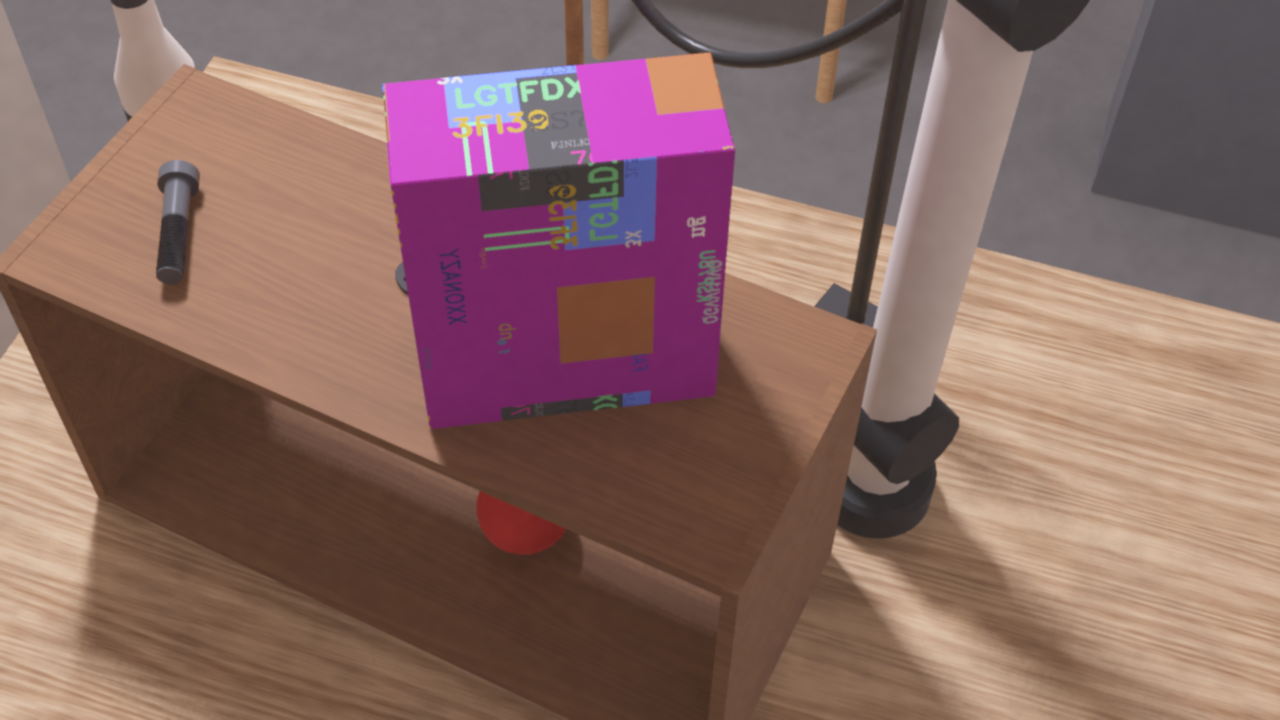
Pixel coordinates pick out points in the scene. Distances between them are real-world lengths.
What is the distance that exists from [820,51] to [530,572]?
0.40 metres

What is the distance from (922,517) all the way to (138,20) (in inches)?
26.31

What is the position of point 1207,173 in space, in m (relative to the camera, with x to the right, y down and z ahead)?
(0.850, -0.279, 2.485)

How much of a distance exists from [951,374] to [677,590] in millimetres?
287

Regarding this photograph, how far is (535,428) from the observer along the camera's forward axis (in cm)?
92.3

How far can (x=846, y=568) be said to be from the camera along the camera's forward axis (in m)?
1.17

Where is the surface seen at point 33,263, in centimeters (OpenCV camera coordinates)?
(-36.2, -5.8, 99.0)

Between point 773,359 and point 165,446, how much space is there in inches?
19.62

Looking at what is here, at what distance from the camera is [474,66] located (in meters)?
2.75

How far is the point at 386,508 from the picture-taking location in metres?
1.18

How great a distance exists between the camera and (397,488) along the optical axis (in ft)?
3.90

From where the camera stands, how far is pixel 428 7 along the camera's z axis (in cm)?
283.1

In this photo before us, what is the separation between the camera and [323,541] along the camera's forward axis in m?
1.16

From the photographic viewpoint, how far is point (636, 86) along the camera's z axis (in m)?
0.80

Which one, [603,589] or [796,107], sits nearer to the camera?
[603,589]

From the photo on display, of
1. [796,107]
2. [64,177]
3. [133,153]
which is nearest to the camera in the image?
[133,153]

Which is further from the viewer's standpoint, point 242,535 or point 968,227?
point 242,535

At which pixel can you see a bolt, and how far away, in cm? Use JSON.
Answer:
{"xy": [175, 217], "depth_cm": 98.8}
